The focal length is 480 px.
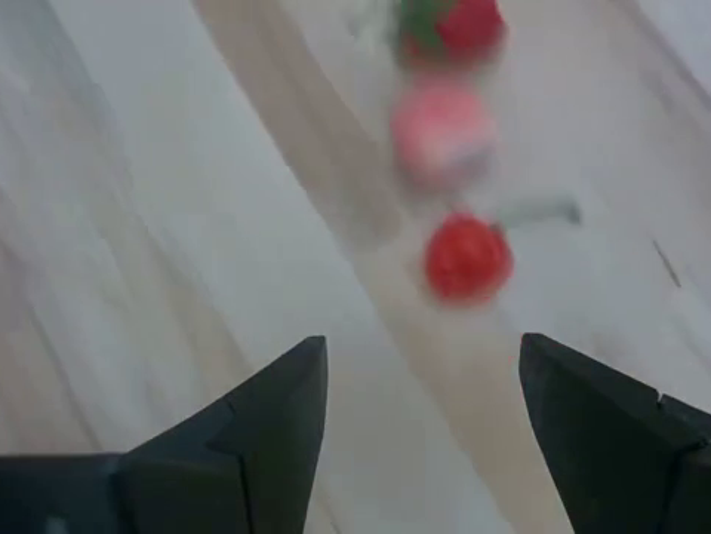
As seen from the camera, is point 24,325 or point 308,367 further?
point 24,325

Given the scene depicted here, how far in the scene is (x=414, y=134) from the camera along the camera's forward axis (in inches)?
5.49

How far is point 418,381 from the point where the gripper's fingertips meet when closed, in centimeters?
4.4

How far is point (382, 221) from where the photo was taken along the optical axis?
0.517ft

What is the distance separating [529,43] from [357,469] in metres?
0.151

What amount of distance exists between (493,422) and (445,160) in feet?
0.262

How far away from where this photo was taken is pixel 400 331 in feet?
0.498

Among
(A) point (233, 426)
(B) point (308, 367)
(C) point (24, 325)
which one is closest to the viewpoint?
(A) point (233, 426)

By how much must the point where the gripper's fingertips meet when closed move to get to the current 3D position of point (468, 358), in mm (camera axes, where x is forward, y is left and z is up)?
(40, -19, -9)

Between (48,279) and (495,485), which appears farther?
(48,279)

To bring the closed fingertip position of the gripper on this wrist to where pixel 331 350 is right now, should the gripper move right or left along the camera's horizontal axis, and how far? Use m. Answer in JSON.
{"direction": "left", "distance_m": 0.024}

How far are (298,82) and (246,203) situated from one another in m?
0.046

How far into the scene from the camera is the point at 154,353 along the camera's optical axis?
0.520 ft

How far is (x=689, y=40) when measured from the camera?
156 millimetres

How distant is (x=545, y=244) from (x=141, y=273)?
0.436ft

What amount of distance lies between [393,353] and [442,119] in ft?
0.236

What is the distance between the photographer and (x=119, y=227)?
6.55 inches

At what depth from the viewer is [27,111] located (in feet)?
0.578

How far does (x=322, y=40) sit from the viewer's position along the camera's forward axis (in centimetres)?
16.9

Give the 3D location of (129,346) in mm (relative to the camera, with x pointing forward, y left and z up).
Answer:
(160, 73, -26)

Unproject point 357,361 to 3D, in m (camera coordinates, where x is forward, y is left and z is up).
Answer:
(0.152, -0.001, -0.030)

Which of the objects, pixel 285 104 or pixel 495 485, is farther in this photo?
pixel 285 104

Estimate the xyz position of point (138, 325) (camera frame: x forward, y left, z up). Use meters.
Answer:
(0.161, 0.071, -0.019)

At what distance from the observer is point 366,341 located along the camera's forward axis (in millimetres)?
152

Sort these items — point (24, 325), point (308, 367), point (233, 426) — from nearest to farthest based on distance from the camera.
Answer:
1. point (233, 426)
2. point (308, 367)
3. point (24, 325)

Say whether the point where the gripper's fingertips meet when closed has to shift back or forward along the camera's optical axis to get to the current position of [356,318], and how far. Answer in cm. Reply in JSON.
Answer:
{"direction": "forward", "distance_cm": 4.6}

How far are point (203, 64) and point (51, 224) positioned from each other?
0.076 meters
